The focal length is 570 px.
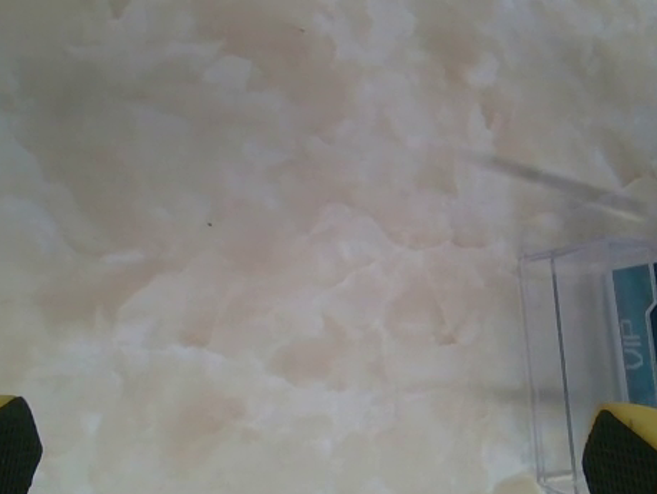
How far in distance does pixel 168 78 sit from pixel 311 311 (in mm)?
106

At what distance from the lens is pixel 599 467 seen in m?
0.094

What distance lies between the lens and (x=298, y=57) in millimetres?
238

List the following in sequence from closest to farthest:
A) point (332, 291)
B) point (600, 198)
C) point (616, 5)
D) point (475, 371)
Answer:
point (332, 291) → point (475, 371) → point (600, 198) → point (616, 5)

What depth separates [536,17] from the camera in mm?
307

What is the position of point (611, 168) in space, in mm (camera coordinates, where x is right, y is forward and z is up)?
(156, 313, 44)

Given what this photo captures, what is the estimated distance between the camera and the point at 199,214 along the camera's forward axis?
209mm

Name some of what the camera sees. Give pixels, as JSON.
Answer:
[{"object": "clear stand", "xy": [566, 361]}]

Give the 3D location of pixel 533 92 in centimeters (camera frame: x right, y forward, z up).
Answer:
(10.7, 29.6, 8.1)

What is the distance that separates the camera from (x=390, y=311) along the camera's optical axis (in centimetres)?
23.9

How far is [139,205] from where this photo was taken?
20.0cm

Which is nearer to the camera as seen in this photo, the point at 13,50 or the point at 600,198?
the point at 13,50

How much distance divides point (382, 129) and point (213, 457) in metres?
0.151

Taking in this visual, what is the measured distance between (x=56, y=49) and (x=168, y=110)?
0.044 meters

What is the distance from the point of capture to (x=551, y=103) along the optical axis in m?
0.301

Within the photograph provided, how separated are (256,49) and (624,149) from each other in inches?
8.60

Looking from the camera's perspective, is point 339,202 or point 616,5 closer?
point 339,202

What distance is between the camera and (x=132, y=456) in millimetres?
187
